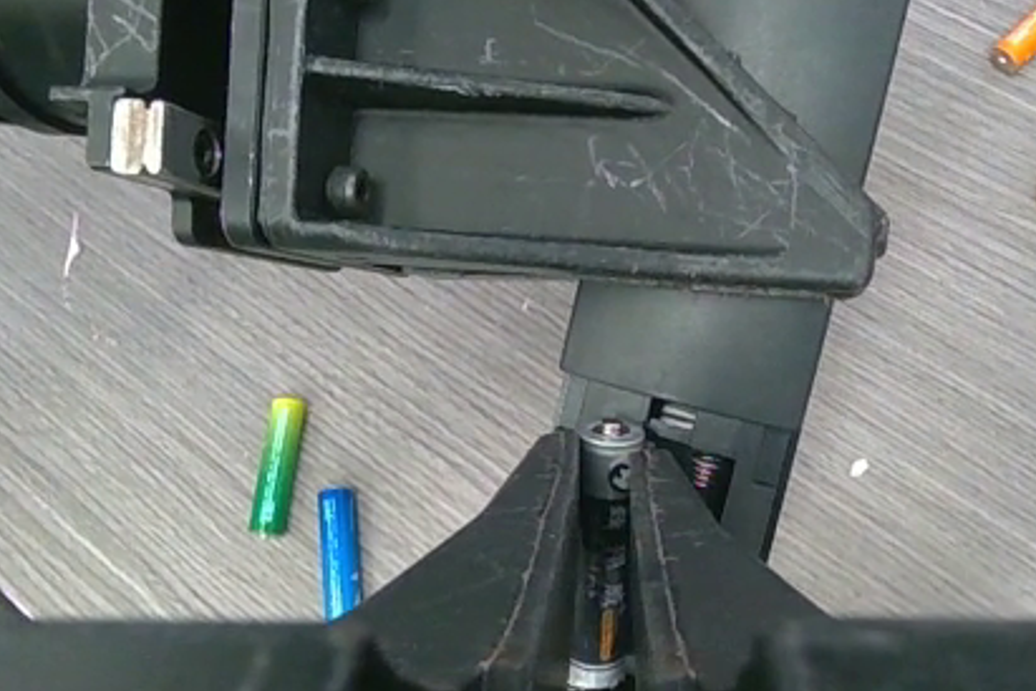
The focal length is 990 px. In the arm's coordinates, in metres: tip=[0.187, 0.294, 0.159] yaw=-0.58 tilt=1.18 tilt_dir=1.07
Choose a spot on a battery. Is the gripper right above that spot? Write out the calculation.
Battery: pixel (608, 475)
Where the gripper would land: (600, 466)
Error right in the image ~ 0.003 m
Error up in the image ~ -0.003 m
Image right, in the arm's axes = (cos(yaw), sin(yaw)) = (cos(-0.58), sin(-0.58)) = (0.836, -0.548)
Image up, in the arm's axes = (-sin(yaw), cos(yaw)) = (0.548, 0.836)
Move = error right * image right + error up * image up = 0.003 * (0.836, -0.548) + (-0.003) * (0.548, 0.836) = (0.001, -0.004) m
Target = tip + move = (0.187, 0.294) + (0.001, -0.004) = (0.188, 0.290) m
Distance to move = sqrt(0.001**2 + (-0.004)**2) = 0.004 m
Lined up (within 0.02 m)? 0.004 < 0.02, so yes
